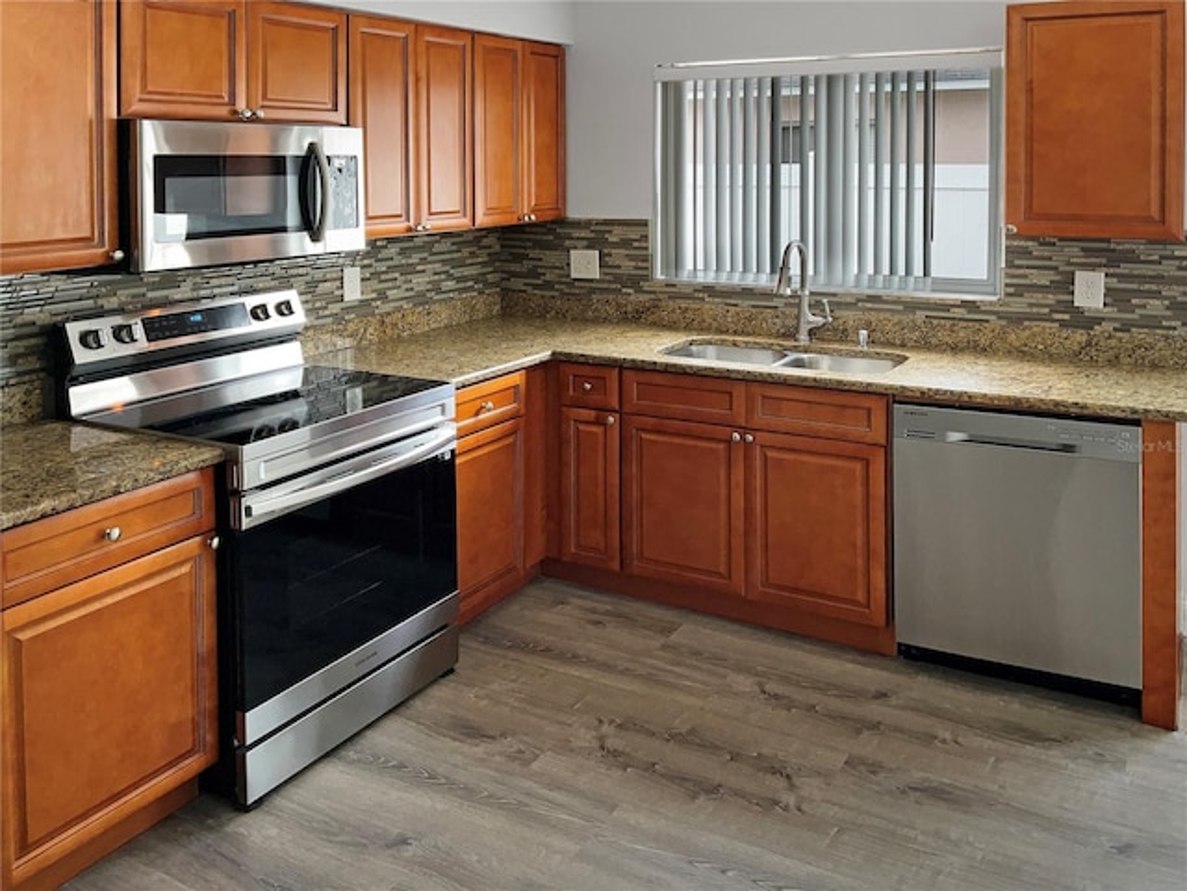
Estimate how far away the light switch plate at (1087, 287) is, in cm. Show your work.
Edge pixels: (1089, 270), (1089, 309)
Physical size ≈ 12.1 cm
Apparent size = 309 - 270 = 39 px
Focal length ≈ 1190 px
Distance = focal length × physical size / apparent size = 1190 × 12.1 / 39 = 369.2 cm
